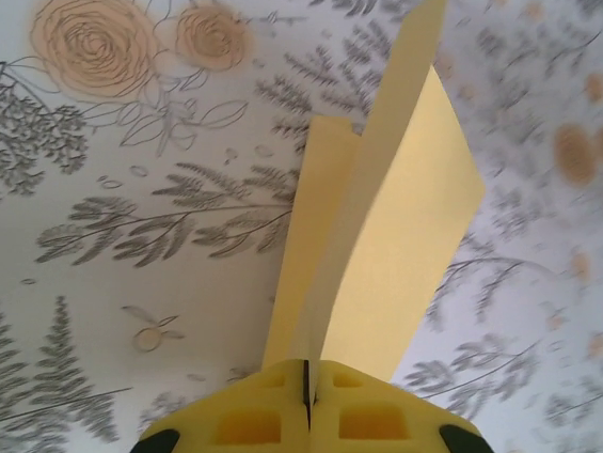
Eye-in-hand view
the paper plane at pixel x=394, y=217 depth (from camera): 123 mm.
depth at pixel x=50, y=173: 134 mm.
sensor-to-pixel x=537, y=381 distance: 215 mm.
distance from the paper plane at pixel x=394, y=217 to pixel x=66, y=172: 107 mm.
